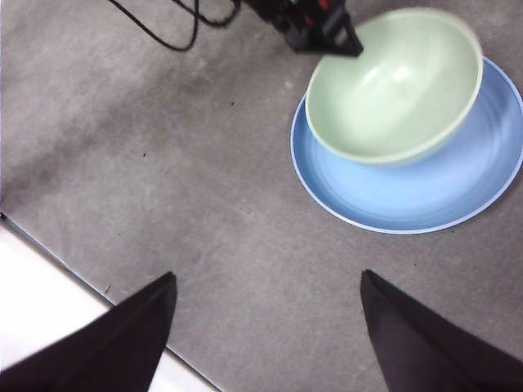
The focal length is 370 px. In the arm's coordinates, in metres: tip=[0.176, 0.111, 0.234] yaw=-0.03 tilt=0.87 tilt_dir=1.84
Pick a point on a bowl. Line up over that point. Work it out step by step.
Bowl: at (392, 82)
Spot straight below the gripper: (352, 338)
Gap right in the picture: about 0.062 m
Gap up in the picture: about 0.220 m
Picture right, in the arm's axes = (cos(yaw), sin(yaw)) = (cos(-0.03), sin(-0.03)) = (1.000, -0.030)
Picture up, in the arm's axes = (-sin(yaw), cos(yaw)) = (0.030, 1.000)
Move = gap right * picture right + gap up * picture up = 0.062 * (1.000, -0.030) + 0.220 * (0.030, 1.000) = (0.069, 0.218) m
Goal = tip + move = (0.176, 0.111) + (0.069, 0.218) = (0.245, 0.329) m
Length of the move = sqrt(0.069^2 + 0.218^2) = 0.229 m
Lined up to begin with (within 0.02 m)? 0.229 >= 0.02, so no
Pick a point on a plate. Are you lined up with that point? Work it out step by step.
Plate: at (425, 192)
Spot straight below the gripper: (352, 338)
Gap right in the picture: about 0.075 m
Gap up in the picture: about 0.119 m
Picture right, in the arm's axes = (cos(yaw), sin(yaw)) = (cos(-0.03), sin(-0.03)) = (1.000, -0.030)
Picture up, in the arm's axes = (-sin(yaw), cos(yaw)) = (0.030, 1.000)
Move = gap right * picture right + gap up * picture up = 0.075 * (1.000, -0.030) + 0.119 * (0.030, 1.000) = (0.079, 0.117) m
Goal = tip + move = (0.176, 0.111) + (0.079, 0.117) = (0.255, 0.228) m
Length of the move = sqrt(0.079^2 + 0.117^2) = 0.141 m
Lined up (within 0.02 m)? 0.141 >= 0.02, so no
